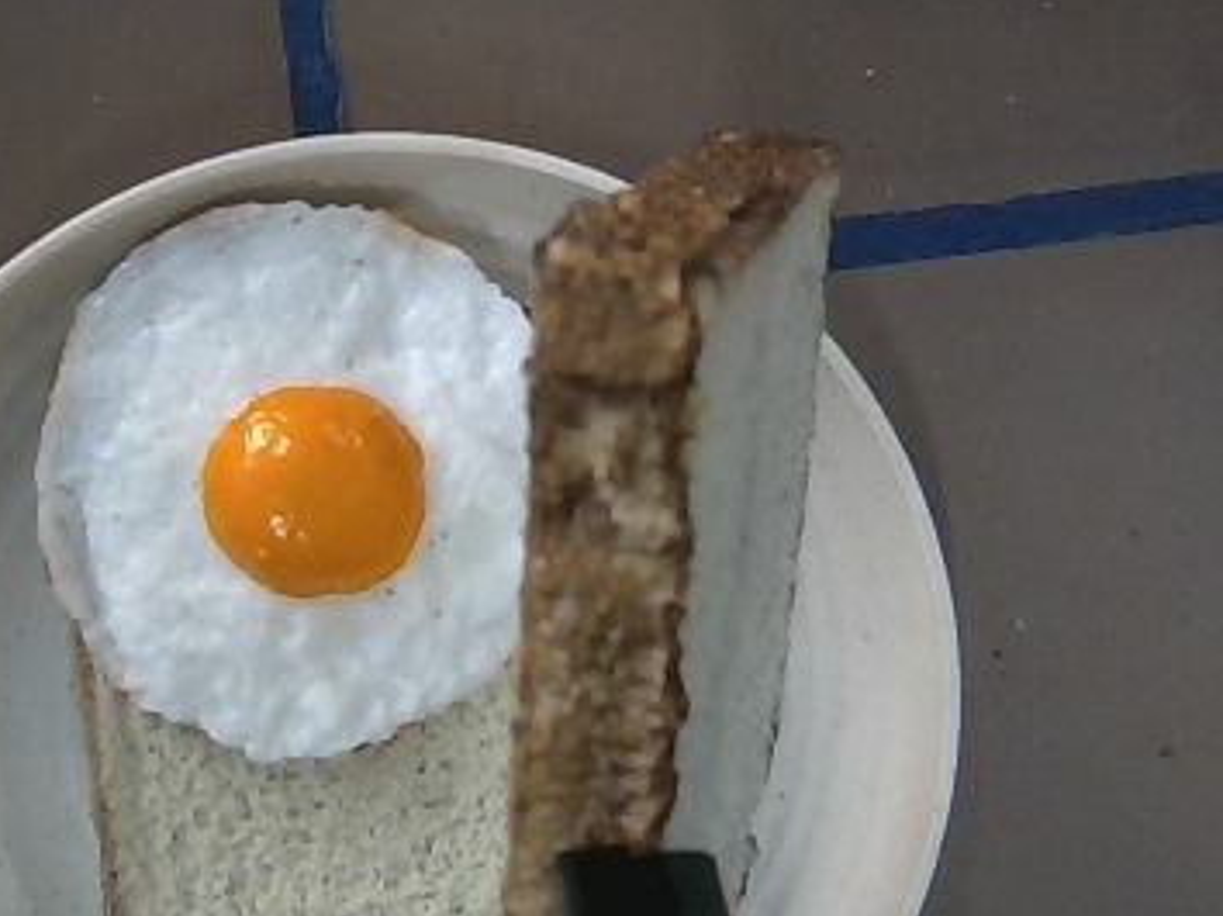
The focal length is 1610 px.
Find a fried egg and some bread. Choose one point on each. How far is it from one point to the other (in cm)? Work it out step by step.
Fried egg: at (281, 440), depth ≈ 25.5 cm
Bread: at (682, 285), depth ≈ 15.7 cm
Gap in the image plane ≈ 5.7 cm
Depth gap = 25.5 − 15.7 = 9.8 cm
Distance = √(gap in the image plane² + depth gap²) = √(5.7² + 9.8²) = 11.3 cm
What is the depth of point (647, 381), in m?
0.16
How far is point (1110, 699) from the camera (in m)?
0.32
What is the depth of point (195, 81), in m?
0.28
